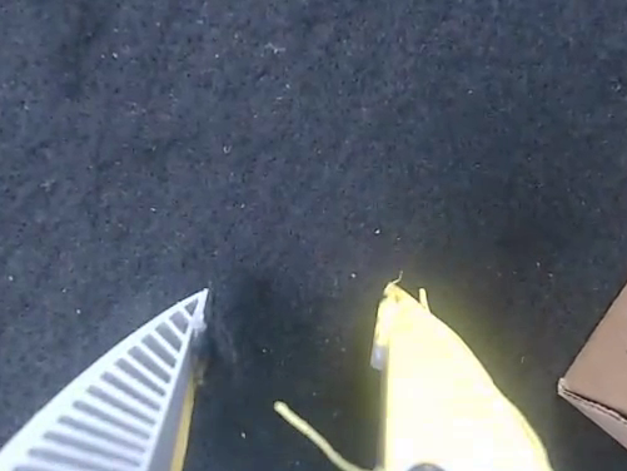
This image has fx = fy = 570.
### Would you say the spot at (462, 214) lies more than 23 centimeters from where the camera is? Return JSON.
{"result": false}

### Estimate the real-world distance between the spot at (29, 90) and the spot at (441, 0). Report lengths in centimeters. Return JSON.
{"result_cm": 10.1}

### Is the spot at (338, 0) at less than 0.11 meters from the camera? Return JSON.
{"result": false}

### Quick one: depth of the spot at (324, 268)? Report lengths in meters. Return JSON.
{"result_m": 0.137}

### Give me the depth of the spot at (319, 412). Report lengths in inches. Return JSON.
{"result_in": 5.4}

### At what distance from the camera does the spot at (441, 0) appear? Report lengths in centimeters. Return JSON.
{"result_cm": 14.3}

